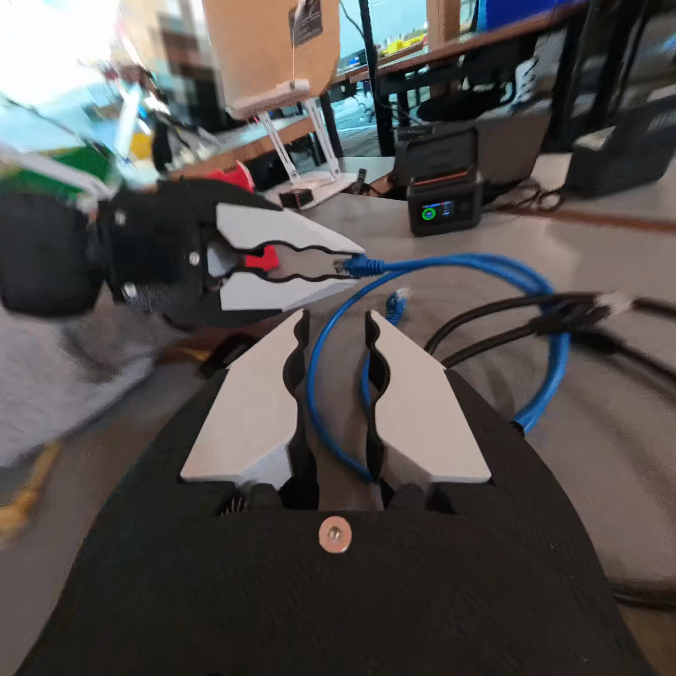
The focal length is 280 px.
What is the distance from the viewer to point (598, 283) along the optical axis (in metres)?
0.216

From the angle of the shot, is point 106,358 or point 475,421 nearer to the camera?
point 475,421

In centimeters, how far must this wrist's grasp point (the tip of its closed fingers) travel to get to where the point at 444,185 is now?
24.3

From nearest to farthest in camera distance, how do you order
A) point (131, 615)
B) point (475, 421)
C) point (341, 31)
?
point (131, 615)
point (475, 421)
point (341, 31)

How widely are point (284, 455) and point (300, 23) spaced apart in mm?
581

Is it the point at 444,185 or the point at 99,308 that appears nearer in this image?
the point at 99,308

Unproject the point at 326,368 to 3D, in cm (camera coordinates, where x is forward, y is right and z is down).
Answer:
(23.3, -0.9, 2.5)

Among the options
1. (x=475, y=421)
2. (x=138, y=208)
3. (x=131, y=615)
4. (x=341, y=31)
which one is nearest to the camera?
(x=131, y=615)

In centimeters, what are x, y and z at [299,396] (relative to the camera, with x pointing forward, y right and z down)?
(21.9, -3.0, 4.6)

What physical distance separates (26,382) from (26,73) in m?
6.017

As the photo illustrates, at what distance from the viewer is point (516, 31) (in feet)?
3.674

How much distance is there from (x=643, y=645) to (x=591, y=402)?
0.099m

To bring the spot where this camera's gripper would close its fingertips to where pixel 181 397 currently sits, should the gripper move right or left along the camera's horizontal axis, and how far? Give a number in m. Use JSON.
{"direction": "left", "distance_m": 0.143}

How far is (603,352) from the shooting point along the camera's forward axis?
175mm

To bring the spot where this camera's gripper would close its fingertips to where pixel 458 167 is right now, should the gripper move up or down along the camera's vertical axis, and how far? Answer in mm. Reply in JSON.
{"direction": "up", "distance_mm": 182}

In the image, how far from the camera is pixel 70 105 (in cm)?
390.3

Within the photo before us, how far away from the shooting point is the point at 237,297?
193 millimetres

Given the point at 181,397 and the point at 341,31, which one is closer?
the point at 181,397

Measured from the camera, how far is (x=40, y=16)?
348.9cm

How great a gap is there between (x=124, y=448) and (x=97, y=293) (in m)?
0.180

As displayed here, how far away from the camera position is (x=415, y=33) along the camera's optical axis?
3.332 meters

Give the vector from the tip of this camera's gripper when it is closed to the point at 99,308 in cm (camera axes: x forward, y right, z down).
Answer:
(8.3, -19.9, -1.1)

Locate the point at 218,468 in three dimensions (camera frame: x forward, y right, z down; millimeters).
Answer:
(65, -27, 30)

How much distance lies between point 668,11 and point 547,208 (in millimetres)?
3237

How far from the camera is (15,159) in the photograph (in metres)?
0.479

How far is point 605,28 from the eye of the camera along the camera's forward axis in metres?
1.266

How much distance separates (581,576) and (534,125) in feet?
1.596
